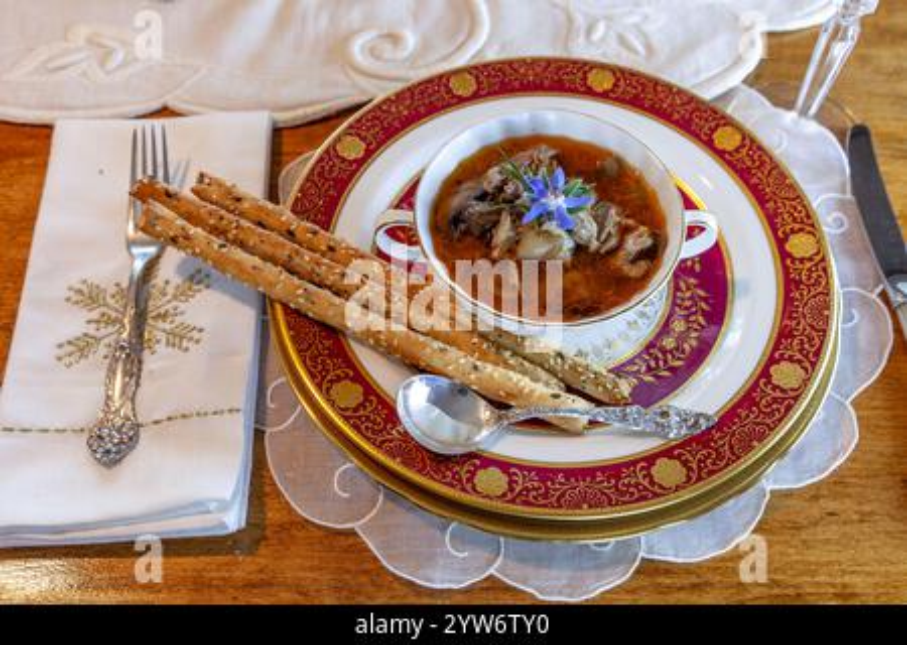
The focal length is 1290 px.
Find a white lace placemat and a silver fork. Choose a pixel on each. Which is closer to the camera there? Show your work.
White lace placemat: pixel (615, 559), depth ≈ 62.9 cm
Silver fork: pixel (136, 307), depth ≈ 69.6 cm
Comparison: 62.9 < 69.6
Closer: white lace placemat
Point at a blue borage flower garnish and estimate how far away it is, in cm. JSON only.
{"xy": [553, 196], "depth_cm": 65.4}
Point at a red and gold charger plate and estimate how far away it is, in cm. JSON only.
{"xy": [680, 357], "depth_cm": 65.9}
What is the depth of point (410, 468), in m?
0.617
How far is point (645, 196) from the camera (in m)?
0.677
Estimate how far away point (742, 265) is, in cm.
68.5
